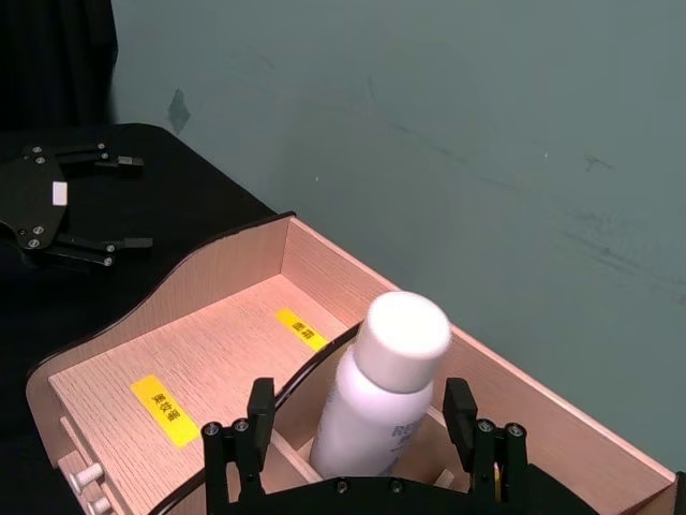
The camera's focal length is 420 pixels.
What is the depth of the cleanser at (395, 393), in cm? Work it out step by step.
Actual size ≈ 4.1 cm
Endpoints: (336, 374), (429, 405)
Size in pixels = √((429 − 336)² + (405 − 374)²) = 98 px
Distance = focal length × actual size / size in pixels = 420 × 4.1 / 98 = 17.6 cm
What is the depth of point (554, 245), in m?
0.355
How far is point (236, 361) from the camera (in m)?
0.266
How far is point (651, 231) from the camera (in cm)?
30.6
